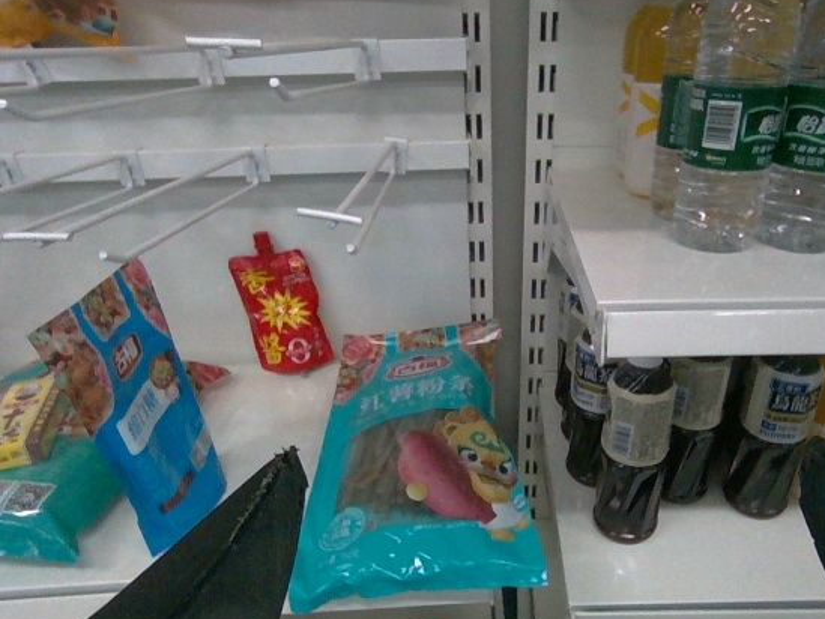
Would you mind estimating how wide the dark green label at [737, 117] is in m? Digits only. 0.060
